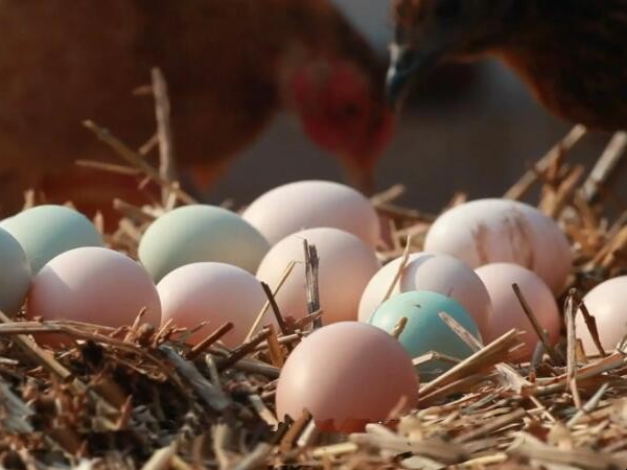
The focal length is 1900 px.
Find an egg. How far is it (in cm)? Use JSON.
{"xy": [504, 238], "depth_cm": 78.5}
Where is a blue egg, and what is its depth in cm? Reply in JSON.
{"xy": [426, 327], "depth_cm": 66.9}
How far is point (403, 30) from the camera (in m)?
1.02
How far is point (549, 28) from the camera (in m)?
0.99
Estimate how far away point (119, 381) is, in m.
0.60
